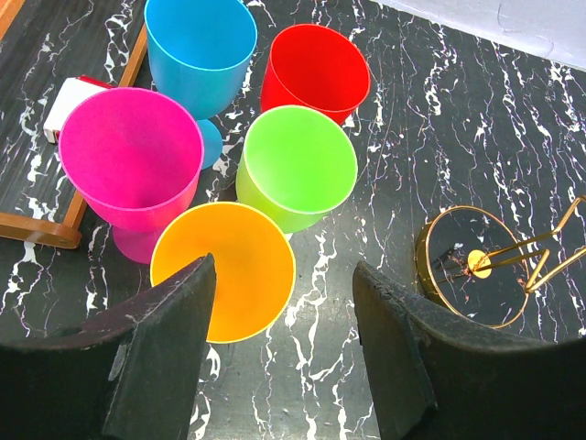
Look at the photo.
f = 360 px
> Does the surface at (349, 77) lie farther from the camera than the surface at (571, 133)? Return JSON.
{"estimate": false}
> Which is at less depth: the surface at (50, 324) or the surface at (375, 359)? Return JSON.
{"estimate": "surface at (375, 359)"}
> nearer the camera? the surface at (113, 184) or the surface at (374, 147)
Return JSON.
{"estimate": "surface at (113, 184)"}
